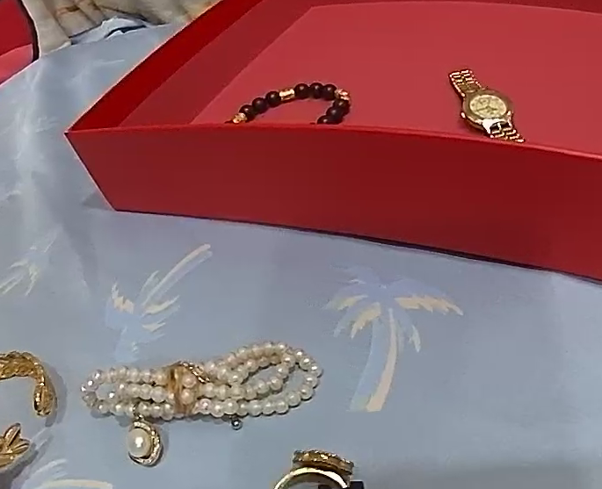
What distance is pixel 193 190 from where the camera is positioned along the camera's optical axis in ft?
0.712

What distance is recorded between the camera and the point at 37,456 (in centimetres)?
14.9

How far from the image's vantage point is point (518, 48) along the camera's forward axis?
0.905 ft

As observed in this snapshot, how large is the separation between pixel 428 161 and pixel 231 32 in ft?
0.688

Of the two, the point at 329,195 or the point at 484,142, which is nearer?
the point at 484,142

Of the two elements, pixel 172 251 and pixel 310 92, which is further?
pixel 310 92

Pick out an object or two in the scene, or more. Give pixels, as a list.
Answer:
- gold ring (303, 471)
- pearl bracelet (199, 390)

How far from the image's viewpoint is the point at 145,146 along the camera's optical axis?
208 millimetres

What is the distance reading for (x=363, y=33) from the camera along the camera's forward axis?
0.328 m

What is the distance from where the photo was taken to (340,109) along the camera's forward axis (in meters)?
0.258

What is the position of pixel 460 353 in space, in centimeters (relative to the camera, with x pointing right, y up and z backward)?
(4.6, -3.1, -15.0)

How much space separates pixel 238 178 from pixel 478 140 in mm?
91

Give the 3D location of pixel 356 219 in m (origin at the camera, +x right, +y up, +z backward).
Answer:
(0.019, 0.009, -0.189)

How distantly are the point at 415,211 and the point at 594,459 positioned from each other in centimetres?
9.4

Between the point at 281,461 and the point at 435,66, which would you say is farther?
the point at 435,66

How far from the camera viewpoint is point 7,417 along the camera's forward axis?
0.164 meters

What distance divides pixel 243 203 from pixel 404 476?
0.122 meters

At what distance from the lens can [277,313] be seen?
0.177 metres
